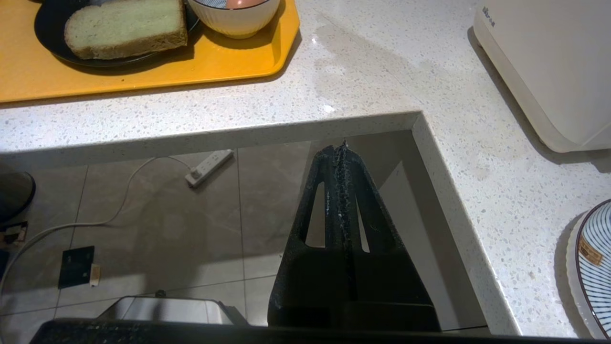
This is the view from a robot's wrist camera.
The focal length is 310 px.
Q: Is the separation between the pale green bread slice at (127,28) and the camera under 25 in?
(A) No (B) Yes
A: B
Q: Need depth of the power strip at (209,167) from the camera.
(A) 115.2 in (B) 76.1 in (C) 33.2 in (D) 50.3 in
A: D
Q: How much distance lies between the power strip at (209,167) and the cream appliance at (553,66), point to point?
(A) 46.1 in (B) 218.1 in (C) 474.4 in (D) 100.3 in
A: A
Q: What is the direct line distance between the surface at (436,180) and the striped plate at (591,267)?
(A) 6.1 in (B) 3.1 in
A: A
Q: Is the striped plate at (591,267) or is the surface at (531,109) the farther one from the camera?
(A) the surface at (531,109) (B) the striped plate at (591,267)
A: A
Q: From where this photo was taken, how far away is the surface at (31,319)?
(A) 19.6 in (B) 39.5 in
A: B
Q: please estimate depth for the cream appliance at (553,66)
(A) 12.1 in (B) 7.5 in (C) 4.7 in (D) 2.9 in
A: A
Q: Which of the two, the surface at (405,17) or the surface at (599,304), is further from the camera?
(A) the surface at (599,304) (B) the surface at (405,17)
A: B
